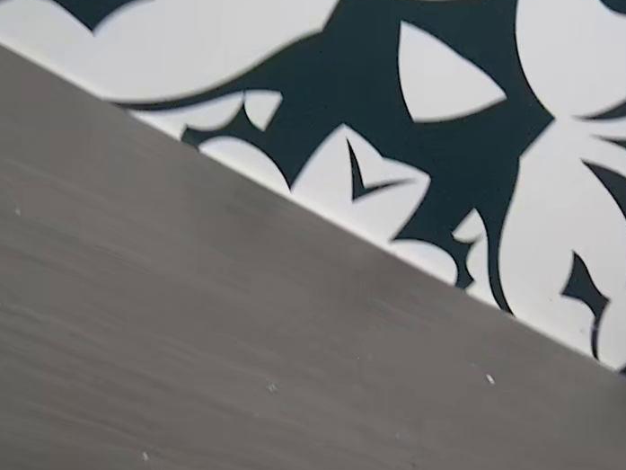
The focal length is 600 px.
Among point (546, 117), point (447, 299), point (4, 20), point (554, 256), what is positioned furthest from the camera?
point (554, 256)

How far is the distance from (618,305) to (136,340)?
1.964ft

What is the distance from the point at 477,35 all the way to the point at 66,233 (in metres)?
0.370

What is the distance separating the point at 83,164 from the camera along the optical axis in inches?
18.22

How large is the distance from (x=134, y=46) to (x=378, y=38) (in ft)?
0.686

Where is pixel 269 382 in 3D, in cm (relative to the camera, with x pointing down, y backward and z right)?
(10.0, -42.2, -3.1)

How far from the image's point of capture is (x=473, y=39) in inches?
21.75

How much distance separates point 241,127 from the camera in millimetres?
585

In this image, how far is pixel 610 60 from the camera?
0.570 metres

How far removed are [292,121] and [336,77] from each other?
0.179ft

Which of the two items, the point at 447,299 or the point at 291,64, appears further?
the point at 447,299

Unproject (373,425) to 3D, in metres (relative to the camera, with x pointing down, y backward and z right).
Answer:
(0.139, -0.454, 0.046)

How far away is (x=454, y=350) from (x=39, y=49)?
1.494 ft

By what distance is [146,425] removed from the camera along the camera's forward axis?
0.344 meters

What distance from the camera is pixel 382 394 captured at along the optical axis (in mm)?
484

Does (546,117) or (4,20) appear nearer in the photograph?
(4,20)

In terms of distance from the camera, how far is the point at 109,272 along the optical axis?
405 mm

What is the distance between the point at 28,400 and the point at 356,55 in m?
0.383

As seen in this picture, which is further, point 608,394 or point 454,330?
point 608,394

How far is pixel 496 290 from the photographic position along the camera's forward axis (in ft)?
2.351

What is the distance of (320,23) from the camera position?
53.7 centimetres

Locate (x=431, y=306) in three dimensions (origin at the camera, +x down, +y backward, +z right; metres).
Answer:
(0.072, -0.617, 0.119)

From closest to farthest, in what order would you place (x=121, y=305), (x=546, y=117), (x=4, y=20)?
(x=121, y=305) → (x=4, y=20) → (x=546, y=117)
